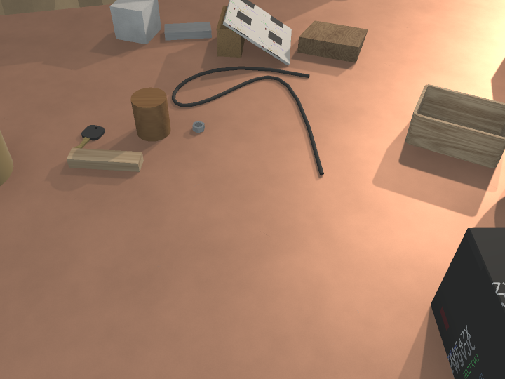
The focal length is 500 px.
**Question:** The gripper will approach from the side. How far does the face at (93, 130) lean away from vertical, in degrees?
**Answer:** 88°

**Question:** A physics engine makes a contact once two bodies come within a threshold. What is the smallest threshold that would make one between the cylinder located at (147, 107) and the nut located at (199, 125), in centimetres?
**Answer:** 2.5 centimetres

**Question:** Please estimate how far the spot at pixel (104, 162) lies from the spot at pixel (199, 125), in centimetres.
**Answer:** 12.0 centimetres

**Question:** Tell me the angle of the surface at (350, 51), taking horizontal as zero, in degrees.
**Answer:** 90°

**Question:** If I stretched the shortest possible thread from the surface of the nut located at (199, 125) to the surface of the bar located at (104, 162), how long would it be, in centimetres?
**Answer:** 7.1 centimetres

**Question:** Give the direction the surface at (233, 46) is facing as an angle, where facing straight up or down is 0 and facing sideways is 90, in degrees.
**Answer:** 90°

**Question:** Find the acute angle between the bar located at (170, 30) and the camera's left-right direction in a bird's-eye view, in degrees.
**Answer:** 8°

